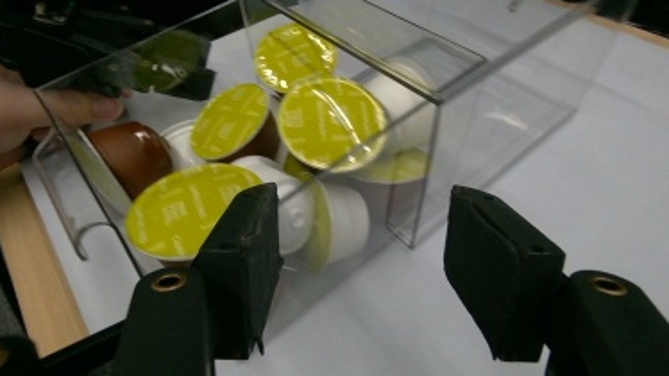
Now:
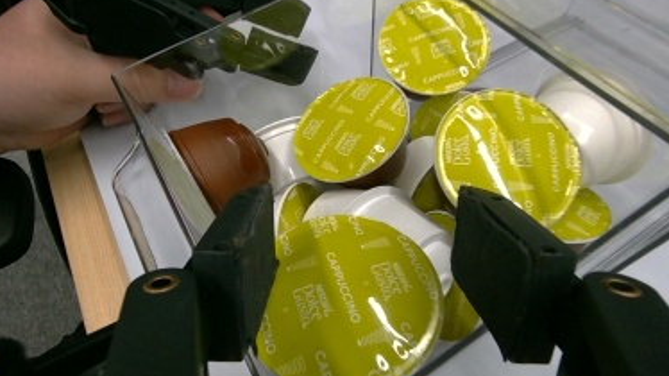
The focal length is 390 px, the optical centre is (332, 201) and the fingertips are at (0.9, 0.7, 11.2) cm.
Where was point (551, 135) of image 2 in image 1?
[363, 102]
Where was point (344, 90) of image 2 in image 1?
[227, 95]
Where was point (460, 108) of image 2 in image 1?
[297, 90]
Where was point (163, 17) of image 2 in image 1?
[82, 51]
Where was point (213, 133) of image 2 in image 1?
[122, 132]
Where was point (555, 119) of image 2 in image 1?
[366, 93]
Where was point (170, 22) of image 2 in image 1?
[88, 54]
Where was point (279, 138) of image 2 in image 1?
[181, 137]
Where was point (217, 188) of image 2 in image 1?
[128, 173]
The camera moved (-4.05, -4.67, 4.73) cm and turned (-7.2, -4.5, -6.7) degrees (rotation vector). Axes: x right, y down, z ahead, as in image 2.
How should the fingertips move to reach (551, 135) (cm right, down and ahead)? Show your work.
Match in image 1: (363, 102)
Lens distortion: small
Corrected for the turn = (363, 102) rotated by (7.2, 4.5, 6.7) degrees = (411, 53)
Shift in x = 411 - 551 = -140 px
Pixels from centre = 411 - 332 = 79 px
Depth = (focal length * move right - pixels from centre * move ahead) / shift = (390 * (-4.05) - 79 * 4.73) / (-140) = (-1579.5 - 373.67) / (-140) = -1953.17 / (-140) = 14.0 cm
Right of the camera = (x - centre x) * depth / focal length = (551 - 332) * 14.0 / 390 = 7.9 cm
Down from the camera = (y - centre y) * depth / focal length = (135 - 201) * 14.0 / 390 = -2.4 cm
From the fingertips = (right, down, depth) - fingertips = (7.9, -2.4, 14.0) - (0.9, 0.7, 11.2) = (7.0, -3.1, 2.8) cm
Between the fingers? no
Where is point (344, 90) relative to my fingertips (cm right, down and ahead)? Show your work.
Match in image 1: (227, 95)
Lens distortion: small
Corrected for the turn = (227, 95) rotated by (7.2, 4.5, 6.7) degrees = (272, 32)
Shift in x = 272 - 344 = -72 px
Pixels from centre = 272 - 332 = -60 px
Depth = (focal length * move right - pixels from centre * move ahead) / shift = (390 * (-4.05) - (-60) * 4.73) / (-72) = (-1579.5 - (-283.8)) / (-72) = -1295.7 / (-72) = 18.0 cm
Right of the camera = (x - centre x) * depth / focal length = (344 - 332) * 18.0 / 390 = 0.6 cm
Down from the camera = (y - centre y) * depth / focal length = (90 - 201) * 18.0 / 390 = -5.1 cm
From the fingertips = (right, down, depth) - fingertips = (0.6, -5.1, 18.0) - (0.9, 0.7, 11.2) = (-0.3, -5.8, 6.8) cm
Between the fingers? no
